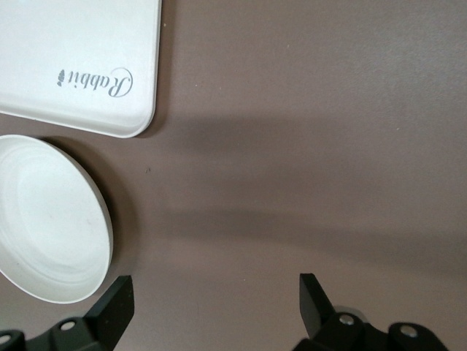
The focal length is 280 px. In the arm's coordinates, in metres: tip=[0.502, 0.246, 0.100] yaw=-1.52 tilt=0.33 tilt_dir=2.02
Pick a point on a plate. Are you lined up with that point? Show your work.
Plate: pixel (57, 241)
Spot straight below the gripper: (255, 216)
Offset right in the image: about -0.242 m
Offset up in the image: about -0.057 m
Image right, in the arm's axes = (cos(yaw), sin(yaw)) = (cos(-1.52), sin(-1.52)) = (0.051, -0.999)
Image up, in the arm's axes = (-sin(yaw), cos(yaw)) = (0.999, 0.051)
Move = offset right * image right + offset up * image up = -0.242 * (0.051, -0.999) + (-0.057) * (0.999, 0.051) = (-0.069, 0.239) m
Target = tip + move = (0.502, 0.246) + (-0.069, 0.239) = (0.433, 0.485) m
Distance to move = sqrt((-0.069)^2 + 0.239^2) = 0.249 m
Lined up (within 0.02 m)? 0.249 >= 0.02, so no
